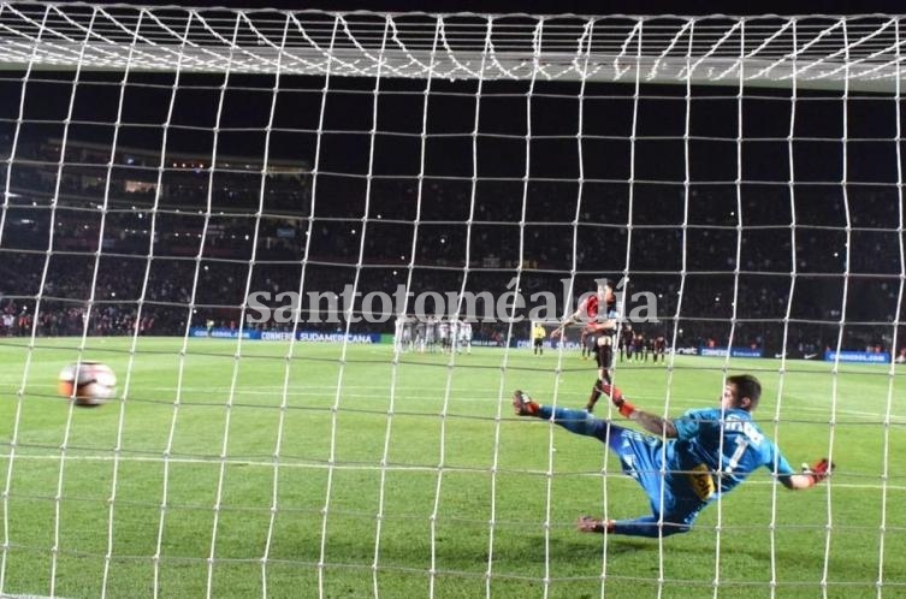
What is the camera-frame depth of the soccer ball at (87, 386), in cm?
471.5
